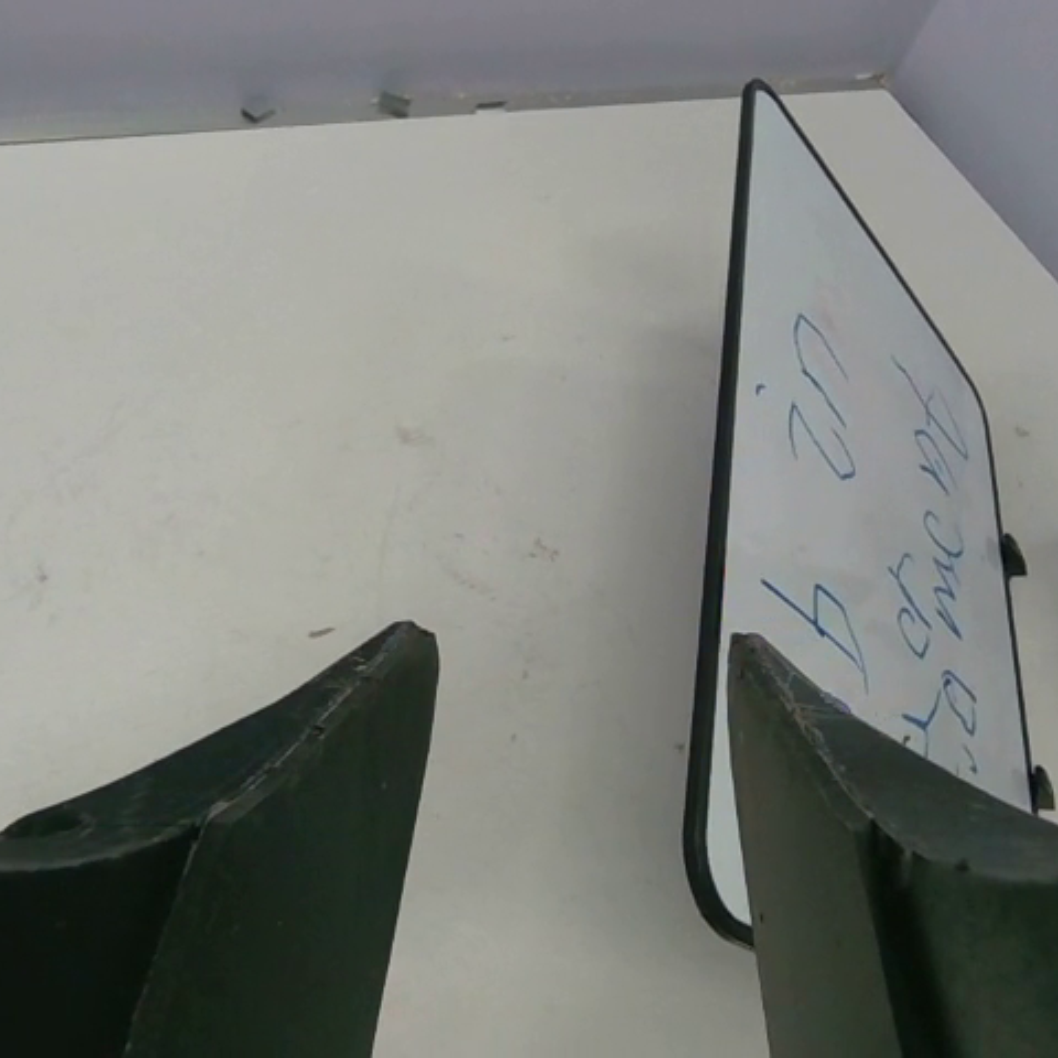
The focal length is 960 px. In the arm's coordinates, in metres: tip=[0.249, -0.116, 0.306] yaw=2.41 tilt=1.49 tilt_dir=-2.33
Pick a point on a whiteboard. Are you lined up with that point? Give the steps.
Whiteboard: at (856, 512)
Spot straight below the gripper: (350, 976)
Error right in the picture: about 0.174 m
Error up in the picture: about 0.179 m
Picture right, in the arm's axes = (cos(yaw), sin(yaw)) = (cos(2.41), sin(2.41)) = (-0.744, 0.668)
Picture up, in the arm's axes = (-sin(yaw), cos(yaw)) = (-0.668, -0.744)
Move = error right * picture right + error up * picture up = 0.174 * (-0.744, 0.668) + 0.179 * (-0.668, -0.744) = (-0.249, -0.017) m
Goal = tip + move = (0.249, -0.116) + (-0.249, -0.017) = (0.000, -0.133) m
Length of the move = sqrt((-0.249)^2 + (-0.017)^2) = 0.250 m
Lined up (within 0.02 m)? 0.250 >= 0.02, so no
